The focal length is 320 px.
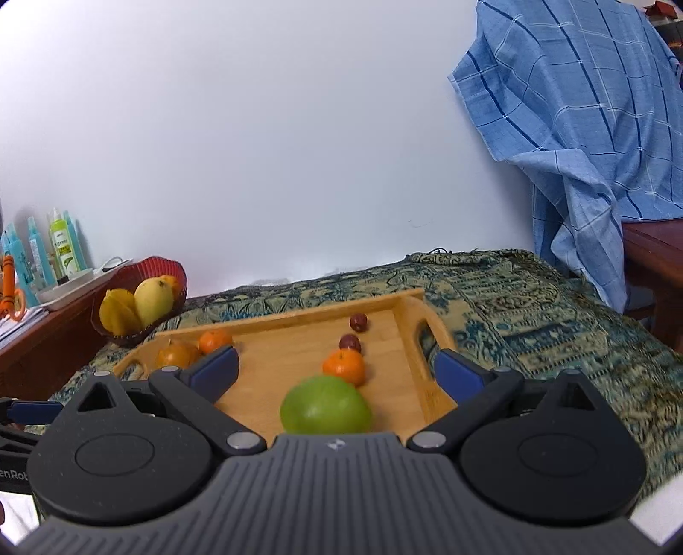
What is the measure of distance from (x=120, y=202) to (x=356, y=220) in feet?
2.044

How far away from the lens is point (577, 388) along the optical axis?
0.221 ft

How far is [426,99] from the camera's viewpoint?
1.932 feet

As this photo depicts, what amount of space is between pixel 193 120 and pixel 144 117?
6.00 inches

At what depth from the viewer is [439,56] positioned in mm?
551

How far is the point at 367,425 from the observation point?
184 millimetres

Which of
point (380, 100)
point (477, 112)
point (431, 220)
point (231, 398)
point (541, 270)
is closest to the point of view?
point (231, 398)

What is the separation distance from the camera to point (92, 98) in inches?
23.23

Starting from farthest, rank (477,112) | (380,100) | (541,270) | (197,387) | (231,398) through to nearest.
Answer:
(380,100) > (477,112) > (541,270) > (231,398) > (197,387)

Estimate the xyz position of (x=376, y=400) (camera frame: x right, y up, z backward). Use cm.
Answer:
(3.1, -10.4, -24.4)

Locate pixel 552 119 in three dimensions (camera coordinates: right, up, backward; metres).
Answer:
(0.409, 0.293, -0.456)

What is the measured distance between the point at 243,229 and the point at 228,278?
0.420 feet

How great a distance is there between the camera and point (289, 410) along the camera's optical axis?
0.187m

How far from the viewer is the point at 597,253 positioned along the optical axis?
0.388 m

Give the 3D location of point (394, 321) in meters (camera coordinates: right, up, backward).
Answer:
(0.064, -0.056, -0.360)

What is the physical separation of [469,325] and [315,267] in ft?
1.441

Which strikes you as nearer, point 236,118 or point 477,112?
point 477,112

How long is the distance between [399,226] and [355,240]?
0.101 m

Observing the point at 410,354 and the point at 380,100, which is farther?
the point at 380,100

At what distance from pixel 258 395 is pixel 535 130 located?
66.1cm

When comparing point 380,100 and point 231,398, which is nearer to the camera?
point 231,398

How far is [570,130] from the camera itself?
15.99 inches

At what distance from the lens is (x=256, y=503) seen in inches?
1.55
